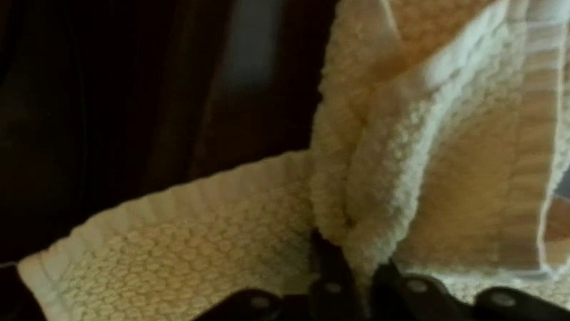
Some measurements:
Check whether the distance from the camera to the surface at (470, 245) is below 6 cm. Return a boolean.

false

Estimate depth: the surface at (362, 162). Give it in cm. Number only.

13.9

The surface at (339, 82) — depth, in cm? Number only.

14.1

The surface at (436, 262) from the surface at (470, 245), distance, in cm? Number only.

1.0

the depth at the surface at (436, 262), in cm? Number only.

15.1

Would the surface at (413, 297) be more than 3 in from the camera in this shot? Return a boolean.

true

